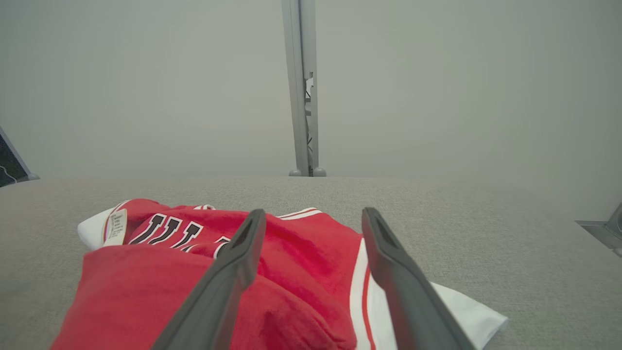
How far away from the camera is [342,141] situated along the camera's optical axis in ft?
2.257

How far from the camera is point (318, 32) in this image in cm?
55.6

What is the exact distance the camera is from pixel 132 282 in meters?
0.130

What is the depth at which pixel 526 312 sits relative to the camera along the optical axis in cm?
18.9

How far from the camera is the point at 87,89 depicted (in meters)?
0.659

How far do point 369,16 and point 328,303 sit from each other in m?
0.617

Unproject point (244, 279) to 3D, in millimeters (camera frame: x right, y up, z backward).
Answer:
(-22, -29, -81)

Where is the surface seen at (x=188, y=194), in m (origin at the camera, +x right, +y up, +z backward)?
(-0.187, 0.000, -0.371)

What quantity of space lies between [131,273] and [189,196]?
0.807ft

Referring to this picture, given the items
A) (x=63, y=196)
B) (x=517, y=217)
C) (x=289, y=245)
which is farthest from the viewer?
(x=63, y=196)

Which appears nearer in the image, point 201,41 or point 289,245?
point 289,245

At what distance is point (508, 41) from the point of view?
20.41 inches

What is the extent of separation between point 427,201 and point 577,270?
0.537 ft

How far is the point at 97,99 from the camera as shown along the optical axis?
2.202 feet

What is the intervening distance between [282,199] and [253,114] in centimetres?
40.4

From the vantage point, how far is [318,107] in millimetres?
646

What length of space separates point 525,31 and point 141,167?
110.1 centimetres

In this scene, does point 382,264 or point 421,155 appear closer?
point 382,264

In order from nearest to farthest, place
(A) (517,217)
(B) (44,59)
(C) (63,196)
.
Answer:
1. (A) (517,217)
2. (C) (63,196)
3. (B) (44,59)

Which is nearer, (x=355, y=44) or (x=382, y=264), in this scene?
(x=382, y=264)

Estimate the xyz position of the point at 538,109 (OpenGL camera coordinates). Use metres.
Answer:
(0.578, 0.216, -0.583)

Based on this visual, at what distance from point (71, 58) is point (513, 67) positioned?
1.127m

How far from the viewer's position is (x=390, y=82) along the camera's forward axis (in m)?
0.593
